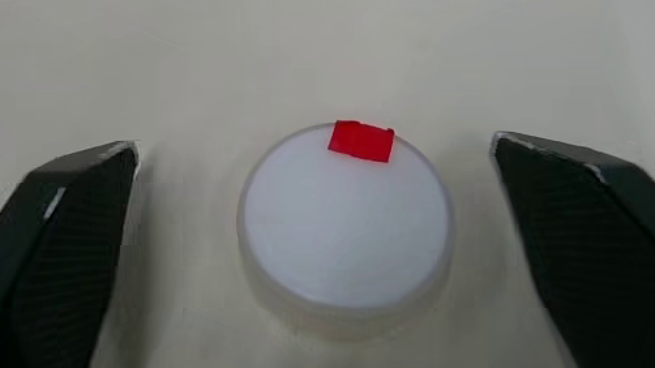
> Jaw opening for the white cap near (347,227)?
0.035 metres
